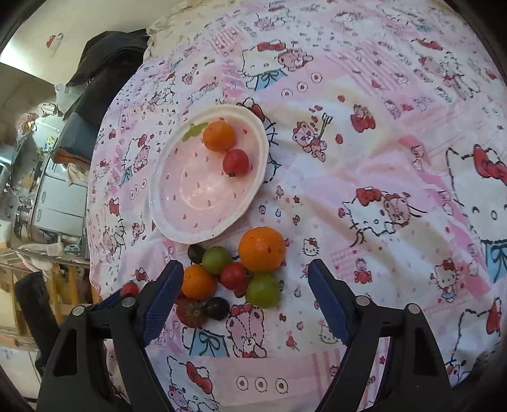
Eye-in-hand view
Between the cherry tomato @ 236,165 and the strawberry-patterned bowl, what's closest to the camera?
cherry tomato

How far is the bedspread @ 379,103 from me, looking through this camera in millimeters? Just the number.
142

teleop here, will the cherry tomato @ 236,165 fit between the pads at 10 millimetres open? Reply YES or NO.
NO.

